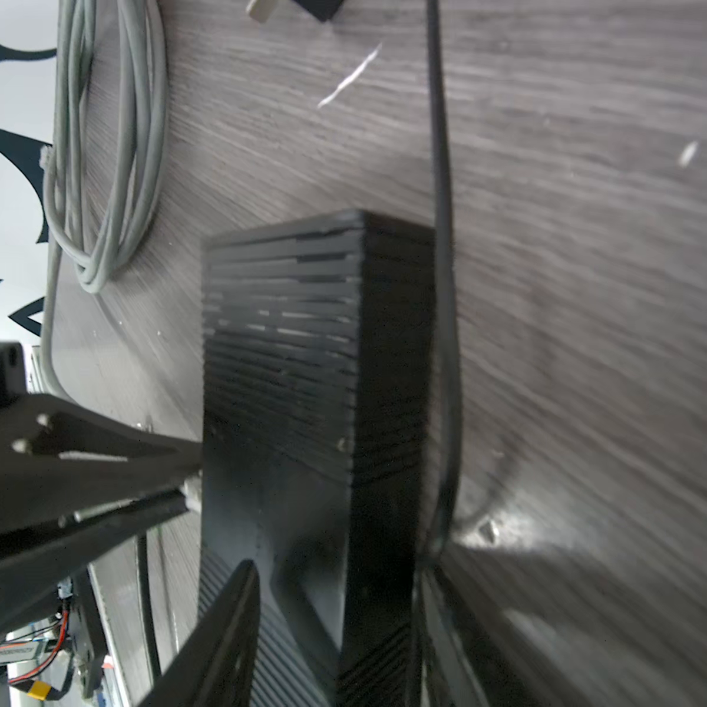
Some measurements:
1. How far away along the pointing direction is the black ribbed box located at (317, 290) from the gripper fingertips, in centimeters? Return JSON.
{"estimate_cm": 1.7}
